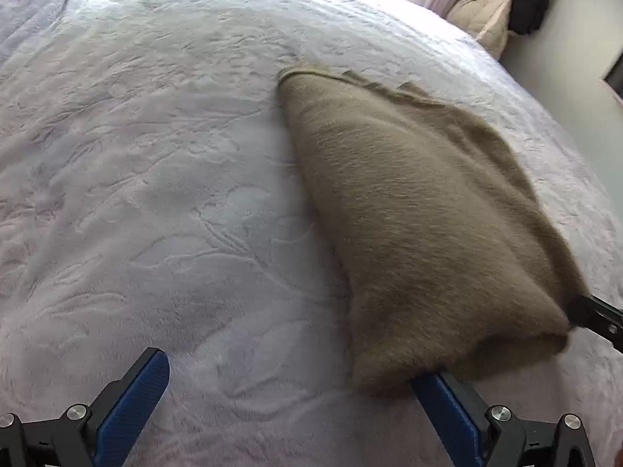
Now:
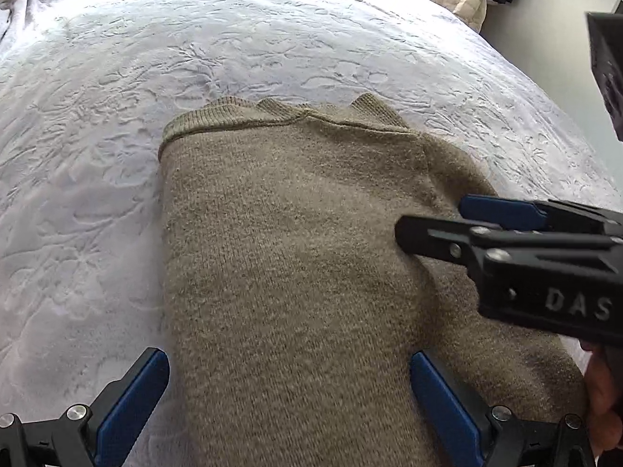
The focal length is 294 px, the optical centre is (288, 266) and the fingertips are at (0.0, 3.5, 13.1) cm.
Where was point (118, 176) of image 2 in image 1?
[240, 94]
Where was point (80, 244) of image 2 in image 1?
[212, 124]
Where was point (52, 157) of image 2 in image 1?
[175, 74]
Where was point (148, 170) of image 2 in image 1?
[263, 95]
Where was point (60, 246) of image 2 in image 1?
[193, 124]
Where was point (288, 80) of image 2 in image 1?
[352, 66]
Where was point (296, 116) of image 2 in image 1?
[369, 85]
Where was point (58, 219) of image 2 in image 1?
[189, 109]
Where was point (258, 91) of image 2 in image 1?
[334, 68]
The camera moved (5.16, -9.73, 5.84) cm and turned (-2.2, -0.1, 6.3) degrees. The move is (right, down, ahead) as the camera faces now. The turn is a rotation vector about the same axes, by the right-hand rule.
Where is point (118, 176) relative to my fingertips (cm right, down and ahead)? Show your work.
Match in image 1: (240, 94)
Lens distortion: too large to triangulate
Depth by eye: about 16.1 cm
Right of the camera: about -11.0 cm
Down from the camera: about -5.8 cm
Offset = (right, down, depth) - fingertips = (-11.0, -5.8, 16.1) - (0.0, 3.5, 13.1) = (-11.0, -9.3, 3.0) cm
Would the fingertips close on that exact spot? no
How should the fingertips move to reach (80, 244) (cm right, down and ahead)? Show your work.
Match in image 1: (212, 124)
Lens distortion: too large to triangulate
Depth by eye: about 14.0 cm
Right of the camera: about -12.2 cm
Down from the camera: about -1.3 cm
Offset = (right, down, depth) - fingertips = (-12.2, -1.3, 14.0) - (0.0, 3.5, 13.1) = (-12.2, -4.8, 0.9) cm
Would the fingertips close on that exact spot? no
